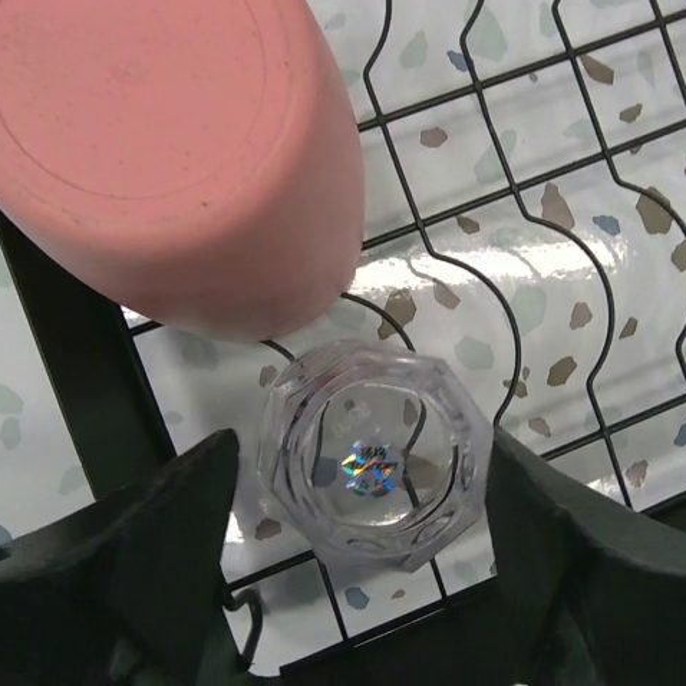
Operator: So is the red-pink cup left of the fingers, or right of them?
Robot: left
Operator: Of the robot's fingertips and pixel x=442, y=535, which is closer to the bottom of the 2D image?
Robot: pixel x=442, y=535
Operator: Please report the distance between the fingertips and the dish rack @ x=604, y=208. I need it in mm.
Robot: 139 mm
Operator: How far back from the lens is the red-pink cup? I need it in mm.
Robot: 75 mm
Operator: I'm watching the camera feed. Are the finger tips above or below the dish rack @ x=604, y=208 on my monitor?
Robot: below
